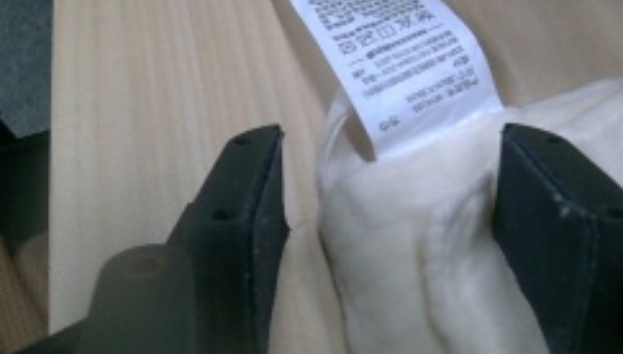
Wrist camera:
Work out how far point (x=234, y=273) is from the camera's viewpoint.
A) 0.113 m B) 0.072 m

B

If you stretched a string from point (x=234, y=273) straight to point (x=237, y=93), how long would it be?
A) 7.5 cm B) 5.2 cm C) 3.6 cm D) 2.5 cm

A

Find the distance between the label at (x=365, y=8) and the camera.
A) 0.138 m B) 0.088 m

A

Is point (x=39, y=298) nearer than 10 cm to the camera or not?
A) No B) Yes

A

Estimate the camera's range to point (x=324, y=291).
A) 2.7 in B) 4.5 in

B

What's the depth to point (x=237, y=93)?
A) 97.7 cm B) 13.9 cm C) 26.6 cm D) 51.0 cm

B

